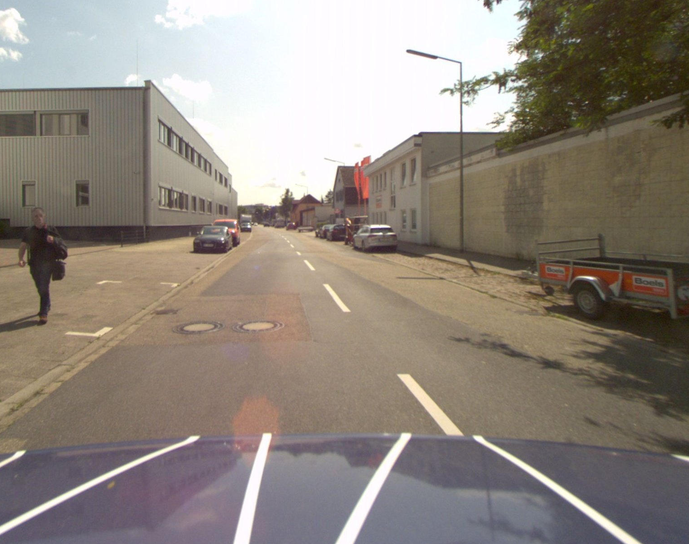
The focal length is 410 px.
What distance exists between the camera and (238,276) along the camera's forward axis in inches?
501

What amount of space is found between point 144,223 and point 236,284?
18.3m

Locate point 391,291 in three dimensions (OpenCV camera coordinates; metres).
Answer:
(0.99, 0.44, 10.33)

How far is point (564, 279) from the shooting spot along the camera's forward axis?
8192mm

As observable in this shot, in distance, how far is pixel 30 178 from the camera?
23.9m

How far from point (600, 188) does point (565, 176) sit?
138 centimetres

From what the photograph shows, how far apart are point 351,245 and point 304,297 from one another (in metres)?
18.6

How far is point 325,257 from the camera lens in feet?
59.4

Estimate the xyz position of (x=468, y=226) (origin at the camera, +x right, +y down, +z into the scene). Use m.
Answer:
(5.21, -2.10, 19.35)

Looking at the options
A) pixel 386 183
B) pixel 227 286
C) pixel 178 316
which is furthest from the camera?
pixel 386 183

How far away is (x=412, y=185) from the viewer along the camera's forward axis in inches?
1007

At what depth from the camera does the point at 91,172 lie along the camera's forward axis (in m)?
24.5

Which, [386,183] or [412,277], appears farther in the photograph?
[386,183]

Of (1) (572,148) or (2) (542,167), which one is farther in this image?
(2) (542,167)

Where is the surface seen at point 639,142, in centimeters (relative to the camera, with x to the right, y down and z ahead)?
(659, -306, 1065)

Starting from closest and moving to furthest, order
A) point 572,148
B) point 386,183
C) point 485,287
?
point 485,287
point 572,148
point 386,183

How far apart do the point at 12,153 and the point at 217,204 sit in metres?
31.5

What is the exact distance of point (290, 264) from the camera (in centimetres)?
1537

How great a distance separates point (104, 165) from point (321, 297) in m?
23.2

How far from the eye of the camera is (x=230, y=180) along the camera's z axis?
67.1 m

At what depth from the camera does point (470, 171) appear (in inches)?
746

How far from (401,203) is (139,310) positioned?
885 inches

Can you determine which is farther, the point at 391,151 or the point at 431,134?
the point at 391,151
